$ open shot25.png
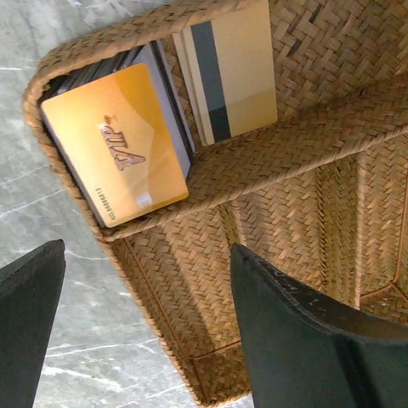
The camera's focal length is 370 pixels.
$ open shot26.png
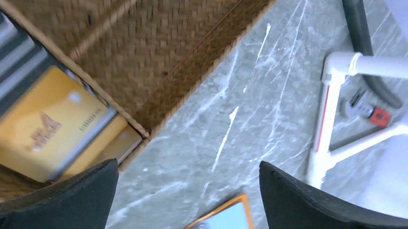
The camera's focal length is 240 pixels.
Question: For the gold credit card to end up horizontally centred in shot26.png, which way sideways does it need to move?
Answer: right

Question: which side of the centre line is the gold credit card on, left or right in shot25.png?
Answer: left

